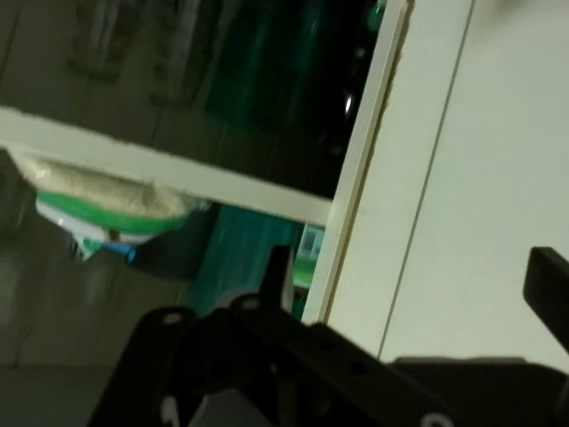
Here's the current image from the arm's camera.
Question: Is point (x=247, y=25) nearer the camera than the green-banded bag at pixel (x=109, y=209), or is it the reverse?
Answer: the green-banded bag at pixel (x=109, y=209)

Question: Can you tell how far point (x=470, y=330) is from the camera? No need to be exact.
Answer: Somewhere near 25 centimetres.

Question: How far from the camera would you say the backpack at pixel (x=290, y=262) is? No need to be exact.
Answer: The camera can't see the backpack from here.

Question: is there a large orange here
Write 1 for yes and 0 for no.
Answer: 0

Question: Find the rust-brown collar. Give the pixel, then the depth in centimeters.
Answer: I'd need a view that shows the rust-brown collar, and this one doesn't.

